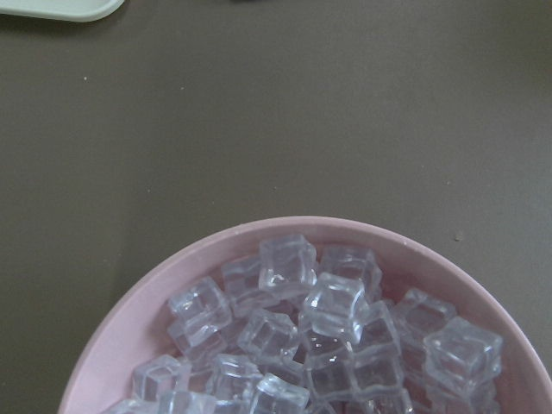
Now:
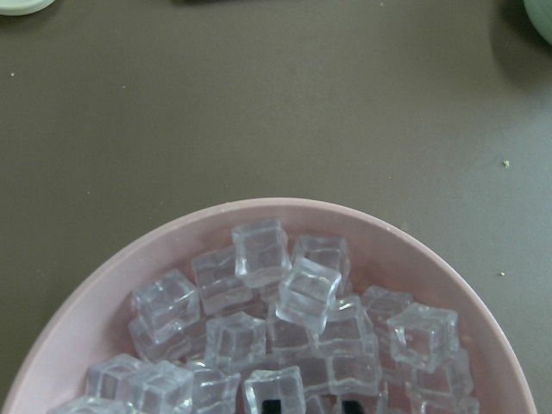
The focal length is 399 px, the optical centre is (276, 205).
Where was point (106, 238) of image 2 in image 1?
[161, 233]
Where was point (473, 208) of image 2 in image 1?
[543, 219]
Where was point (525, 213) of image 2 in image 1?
out of view
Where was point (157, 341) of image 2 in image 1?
[192, 345]
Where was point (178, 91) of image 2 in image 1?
[232, 91]
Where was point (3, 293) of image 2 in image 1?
[75, 277]
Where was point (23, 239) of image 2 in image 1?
[92, 230]
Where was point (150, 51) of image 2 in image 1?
[207, 51]
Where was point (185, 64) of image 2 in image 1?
[239, 63]
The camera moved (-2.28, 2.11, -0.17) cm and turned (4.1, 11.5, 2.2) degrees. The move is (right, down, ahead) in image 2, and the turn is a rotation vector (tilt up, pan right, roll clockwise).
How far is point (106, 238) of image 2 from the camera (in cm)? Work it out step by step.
In image 1: (161, 233)
Lens distortion: small
With the camera's turn undone = (161, 233) rotated by (-4.1, -11.5, -2.2) degrees = (68, 272)
Shift in x = 68 - 106 = -38 px
Pixels from centre = 68 - 276 = -208 px
Depth = (focal length * move right - pixels from centre * move ahead) / shift = (399 * (-2.28) - (-208) * (-0.17)) / (-38) = (-909.72 - 35.36) / (-38) = -945.08 / (-38) = 24.9 cm
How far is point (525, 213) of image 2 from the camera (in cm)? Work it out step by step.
In image 1: out of view, so can't triangulate
Estimated depth: about 29.2 cm
